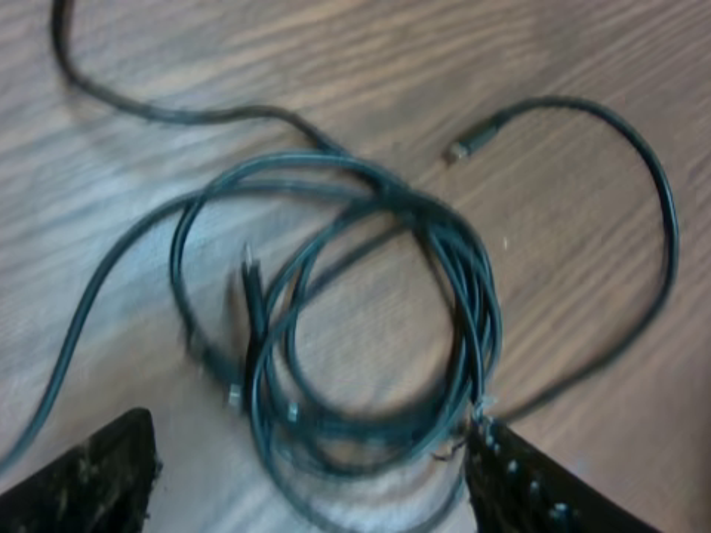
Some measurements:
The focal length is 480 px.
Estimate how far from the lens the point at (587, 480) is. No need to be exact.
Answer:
25 centimetres
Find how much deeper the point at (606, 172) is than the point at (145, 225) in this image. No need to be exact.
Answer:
9 centimetres
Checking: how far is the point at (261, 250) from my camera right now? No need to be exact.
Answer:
20 centimetres
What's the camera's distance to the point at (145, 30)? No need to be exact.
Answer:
19 centimetres
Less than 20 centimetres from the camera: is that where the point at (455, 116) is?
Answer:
No
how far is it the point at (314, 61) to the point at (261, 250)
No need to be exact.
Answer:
9 centimetres
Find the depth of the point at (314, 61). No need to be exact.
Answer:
22 centimetres
